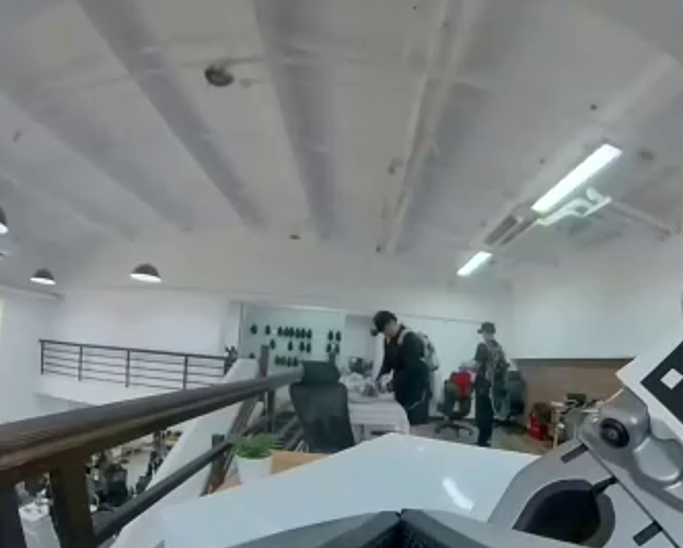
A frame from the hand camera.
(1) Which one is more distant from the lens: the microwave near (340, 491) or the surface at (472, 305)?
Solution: The surface at (472, 305)
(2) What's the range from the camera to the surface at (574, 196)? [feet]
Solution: 8.4 ft
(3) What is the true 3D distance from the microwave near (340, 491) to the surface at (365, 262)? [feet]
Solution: 18.1 ft
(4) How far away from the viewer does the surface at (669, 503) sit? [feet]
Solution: 0.2 ft
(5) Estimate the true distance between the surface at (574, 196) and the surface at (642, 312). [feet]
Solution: 5.7 ft
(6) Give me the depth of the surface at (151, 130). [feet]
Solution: 12.6 ft
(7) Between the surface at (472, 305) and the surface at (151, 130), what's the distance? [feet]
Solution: 18.6 ft
